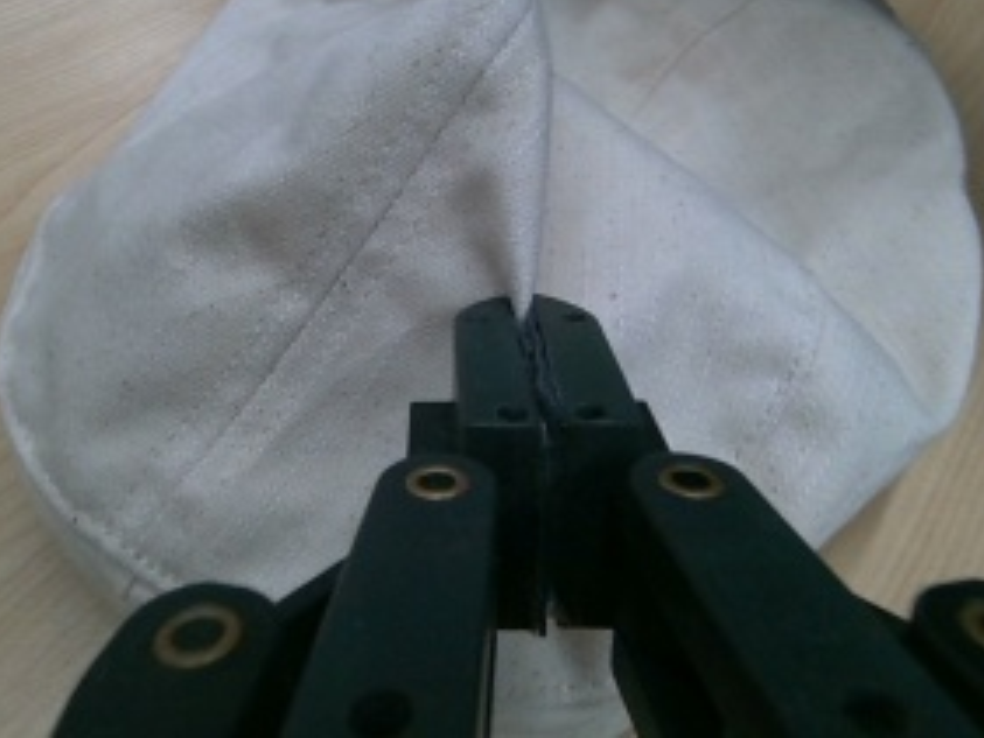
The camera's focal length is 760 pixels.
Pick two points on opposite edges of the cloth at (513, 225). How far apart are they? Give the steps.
Physical size: about 22.6 cm
Endpoints: (18, 277), (962, 179)
Size in the image = sqrt((962 - 18)^2 + (277 - 179)^2) = 949 px
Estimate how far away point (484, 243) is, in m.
0.122
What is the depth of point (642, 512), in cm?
6.9
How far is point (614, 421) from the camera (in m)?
0.080
